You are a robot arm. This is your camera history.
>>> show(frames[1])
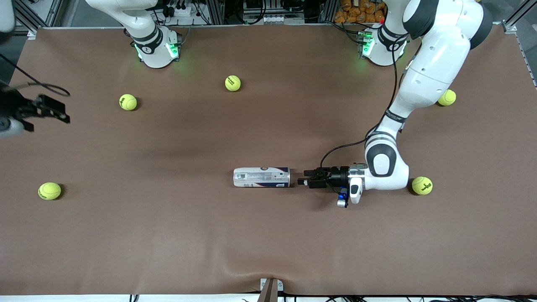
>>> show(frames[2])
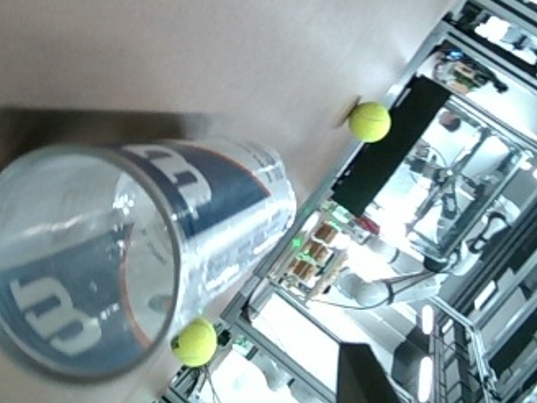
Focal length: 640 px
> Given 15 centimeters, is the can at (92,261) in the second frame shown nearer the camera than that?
no
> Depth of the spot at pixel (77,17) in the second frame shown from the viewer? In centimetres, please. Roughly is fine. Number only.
18
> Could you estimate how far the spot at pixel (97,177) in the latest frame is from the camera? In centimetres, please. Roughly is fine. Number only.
23
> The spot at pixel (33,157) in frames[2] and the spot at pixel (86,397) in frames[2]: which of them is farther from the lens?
spot at pixel (86,397) in frames[2]
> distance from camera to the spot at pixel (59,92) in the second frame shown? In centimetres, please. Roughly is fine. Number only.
20
